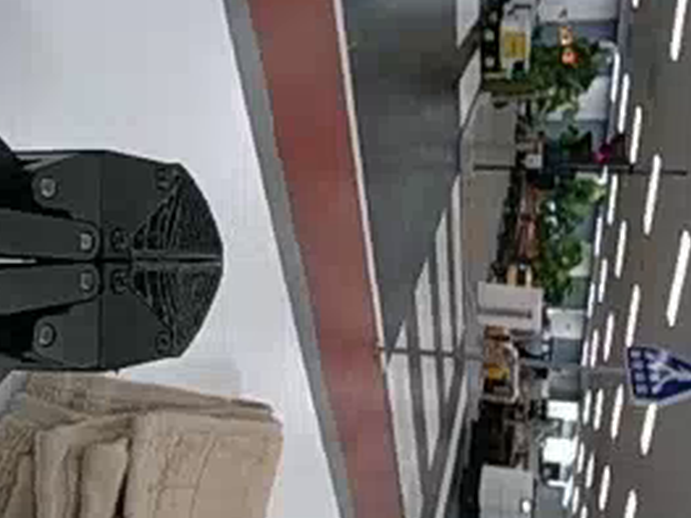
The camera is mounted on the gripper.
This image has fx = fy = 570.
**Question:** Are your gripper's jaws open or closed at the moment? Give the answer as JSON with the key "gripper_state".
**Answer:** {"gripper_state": "closed"}

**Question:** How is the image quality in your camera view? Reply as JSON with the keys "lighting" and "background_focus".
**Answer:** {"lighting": "bright", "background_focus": "blurry"}

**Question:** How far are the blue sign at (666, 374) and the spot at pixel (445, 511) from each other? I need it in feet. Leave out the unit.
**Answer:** 15.1

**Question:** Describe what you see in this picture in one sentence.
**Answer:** My black gripper is over a white surface next to folded beige cloth, and the view is turned sideways, with a red strip, a grey floor with white crossing-style stripes, plants and a blue sign in a large indoor space beyond.

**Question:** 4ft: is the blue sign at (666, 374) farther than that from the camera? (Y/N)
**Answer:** Y

